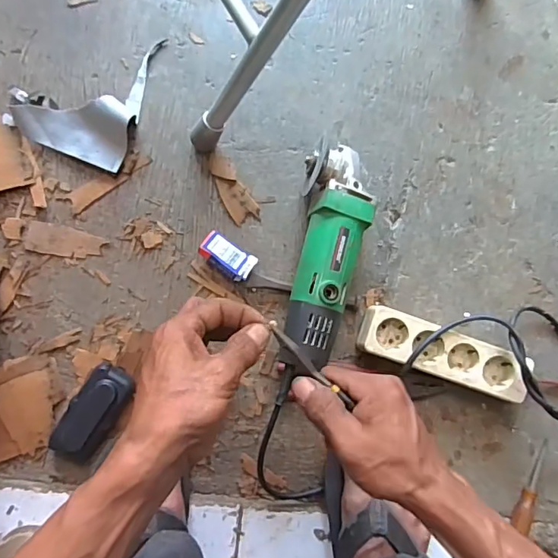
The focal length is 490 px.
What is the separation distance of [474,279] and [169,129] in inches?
16.41

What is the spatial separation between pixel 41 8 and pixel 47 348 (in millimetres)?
405

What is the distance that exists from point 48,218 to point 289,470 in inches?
16.14

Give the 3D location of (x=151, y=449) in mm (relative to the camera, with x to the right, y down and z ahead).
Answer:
(-79, 106, 308)

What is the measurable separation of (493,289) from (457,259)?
0.195 feet

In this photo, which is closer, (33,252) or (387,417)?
(387,417)

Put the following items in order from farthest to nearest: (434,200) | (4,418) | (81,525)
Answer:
1. (434,200)
2. (4,418)
3. (81,525)

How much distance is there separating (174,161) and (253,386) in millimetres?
285

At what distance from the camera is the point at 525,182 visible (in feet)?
2.06

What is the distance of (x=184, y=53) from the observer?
0.60m

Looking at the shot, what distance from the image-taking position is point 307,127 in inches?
23.78

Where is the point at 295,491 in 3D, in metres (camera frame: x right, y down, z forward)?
(0.020, 0.252, 0.587)

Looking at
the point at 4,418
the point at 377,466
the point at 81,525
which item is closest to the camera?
the point at 81,525

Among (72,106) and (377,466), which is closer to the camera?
(377,466)

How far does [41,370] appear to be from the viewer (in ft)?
1.84

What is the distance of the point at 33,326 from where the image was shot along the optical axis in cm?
56.8

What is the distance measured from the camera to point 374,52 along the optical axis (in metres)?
0.62

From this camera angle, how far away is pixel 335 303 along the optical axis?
519 mm

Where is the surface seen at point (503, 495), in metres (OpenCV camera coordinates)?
(0.273, 0.263, 0.599)

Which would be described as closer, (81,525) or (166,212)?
(81,525)

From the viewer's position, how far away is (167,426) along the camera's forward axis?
311mm

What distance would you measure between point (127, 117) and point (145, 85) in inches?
2.67

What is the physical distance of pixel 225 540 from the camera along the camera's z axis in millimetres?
557
